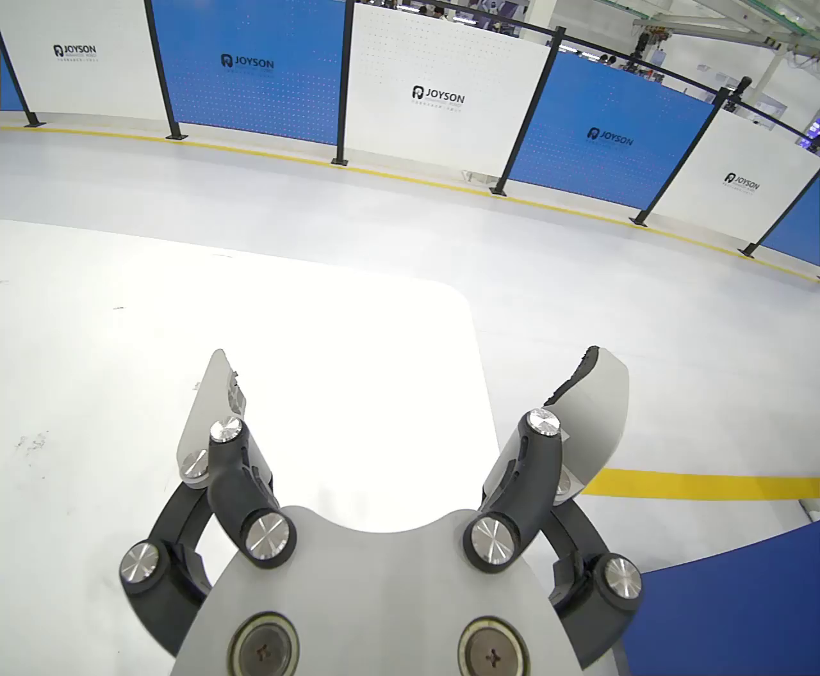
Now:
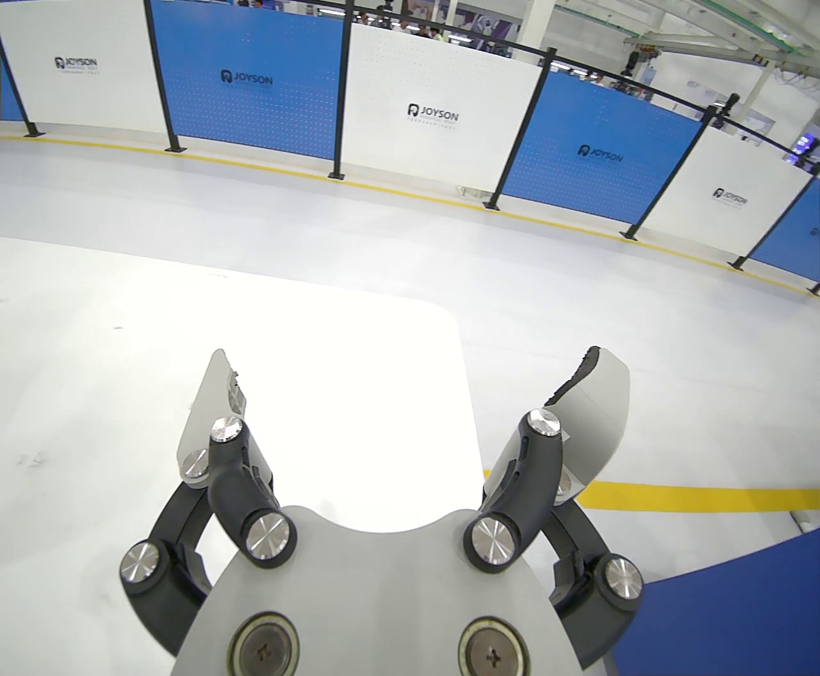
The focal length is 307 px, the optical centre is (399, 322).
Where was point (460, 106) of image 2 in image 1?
[466, 88]
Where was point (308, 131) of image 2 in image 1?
[310, 116]
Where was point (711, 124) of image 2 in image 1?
[723, 107]
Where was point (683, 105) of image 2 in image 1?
[695, 86]
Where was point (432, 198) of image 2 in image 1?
[437, 184]
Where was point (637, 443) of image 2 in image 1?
[645, 431]
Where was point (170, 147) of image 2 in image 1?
[171, 134]
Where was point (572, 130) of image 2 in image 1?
[581, 112]
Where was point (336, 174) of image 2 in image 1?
[339, 160]
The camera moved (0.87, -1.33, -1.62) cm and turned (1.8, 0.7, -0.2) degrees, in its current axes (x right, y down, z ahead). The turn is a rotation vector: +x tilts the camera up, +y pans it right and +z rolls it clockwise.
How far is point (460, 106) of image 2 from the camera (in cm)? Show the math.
Same point in image 1: (466, 88)
Lens distortion: too large to triangulate
Estimated depth ~ 213.5 cm
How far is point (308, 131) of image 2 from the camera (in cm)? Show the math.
Same point in image 1: (310, 116)
Lens distortion: small
With the camera's turn undone = (310, 116) rotated by (-1.8, -0.7, 0.2) degrees = (308, 129)
Parallax in y = 129 - 131 = -2 px, too small to triangulate
Estimated depth ~ 222.1 cm
